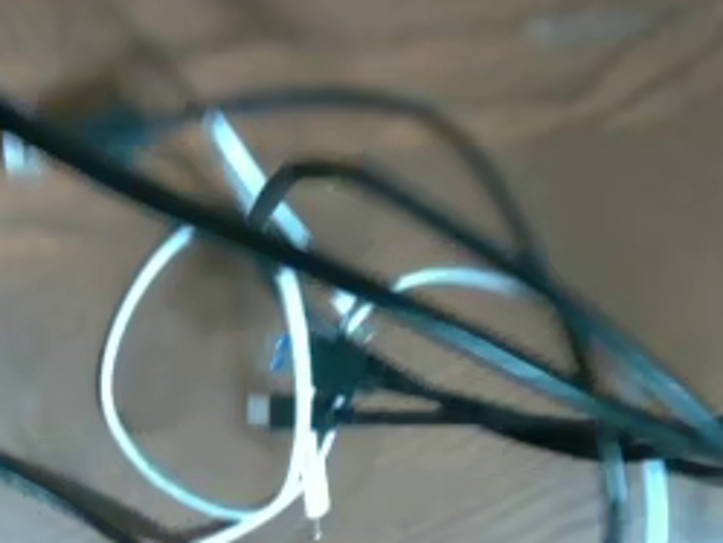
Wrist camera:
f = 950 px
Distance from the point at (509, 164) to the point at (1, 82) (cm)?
~20.3 centimetres
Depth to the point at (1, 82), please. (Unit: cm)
Estimated at 26.9 centimetres.
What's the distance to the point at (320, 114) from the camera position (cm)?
33.4 centimetres or so.
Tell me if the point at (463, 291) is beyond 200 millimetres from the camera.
yes
